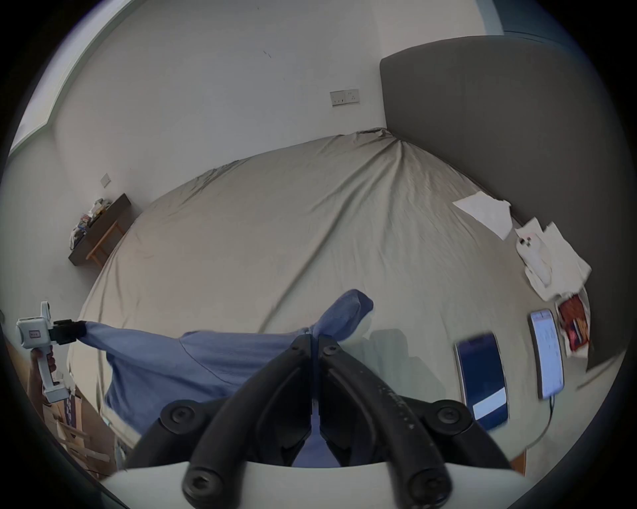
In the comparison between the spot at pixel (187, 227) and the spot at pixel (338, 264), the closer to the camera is the spot at pixel (338, 264).
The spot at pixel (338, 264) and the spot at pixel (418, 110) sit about 0.80m from each other.
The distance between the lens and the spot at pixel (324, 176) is 0.63m.
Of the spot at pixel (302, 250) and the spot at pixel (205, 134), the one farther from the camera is the spot at pixel (205, 134).
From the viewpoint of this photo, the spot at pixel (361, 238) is 0.39m away.
